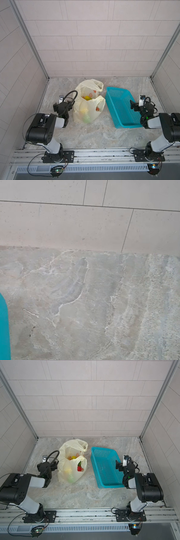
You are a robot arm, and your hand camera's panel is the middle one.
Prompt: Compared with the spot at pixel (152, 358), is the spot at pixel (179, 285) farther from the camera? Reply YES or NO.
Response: YES.

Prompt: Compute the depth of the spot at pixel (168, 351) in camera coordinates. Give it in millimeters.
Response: 245

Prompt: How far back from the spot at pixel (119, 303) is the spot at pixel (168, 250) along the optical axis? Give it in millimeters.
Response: 181

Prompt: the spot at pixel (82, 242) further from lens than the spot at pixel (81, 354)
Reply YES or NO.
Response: YES.

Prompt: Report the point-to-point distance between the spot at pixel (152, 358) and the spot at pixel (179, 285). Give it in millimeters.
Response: 171

